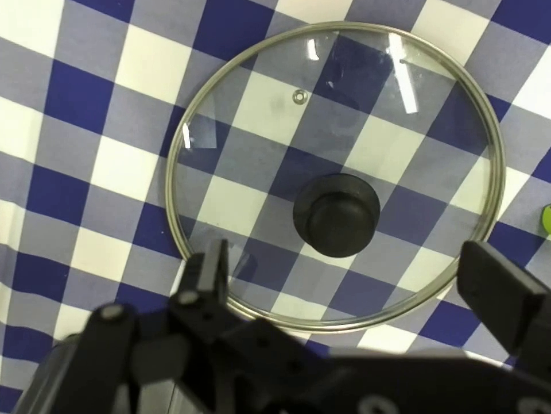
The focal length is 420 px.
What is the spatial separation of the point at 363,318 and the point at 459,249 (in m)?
0.099

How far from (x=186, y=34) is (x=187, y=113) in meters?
0.052

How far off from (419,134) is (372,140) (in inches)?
1.32

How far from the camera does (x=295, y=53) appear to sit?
28.5 centimetres

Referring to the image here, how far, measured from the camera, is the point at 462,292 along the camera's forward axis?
159 mm

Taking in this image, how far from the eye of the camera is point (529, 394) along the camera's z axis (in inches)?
3.07

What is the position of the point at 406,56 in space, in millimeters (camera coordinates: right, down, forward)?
(87, -101, 285)

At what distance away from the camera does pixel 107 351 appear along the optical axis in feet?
0.310

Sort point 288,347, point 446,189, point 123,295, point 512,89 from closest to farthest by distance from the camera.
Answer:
point 288,347
point 512,89
point 446,189
point 123,295

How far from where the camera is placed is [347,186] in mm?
277

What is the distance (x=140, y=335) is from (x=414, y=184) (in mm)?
261

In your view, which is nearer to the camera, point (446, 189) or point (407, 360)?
point (407, 360)

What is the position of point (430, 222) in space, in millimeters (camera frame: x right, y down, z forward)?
(121, 12, 336)

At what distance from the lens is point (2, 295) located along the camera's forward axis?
1.200ft

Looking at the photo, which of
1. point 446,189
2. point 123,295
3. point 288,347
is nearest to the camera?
point 288,347

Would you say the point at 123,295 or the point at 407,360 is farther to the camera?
the point at 123,295

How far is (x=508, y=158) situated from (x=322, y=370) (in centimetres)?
29.0

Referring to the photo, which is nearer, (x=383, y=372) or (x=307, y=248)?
(x=383, y=372)

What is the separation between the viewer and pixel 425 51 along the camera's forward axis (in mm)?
283

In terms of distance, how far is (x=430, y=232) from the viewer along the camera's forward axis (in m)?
0.339

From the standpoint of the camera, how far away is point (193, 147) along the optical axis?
310 millimetres

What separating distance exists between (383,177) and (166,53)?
0.180 metres

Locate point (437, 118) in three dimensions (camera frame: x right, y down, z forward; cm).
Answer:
(11.4, -6.3, 30.2)
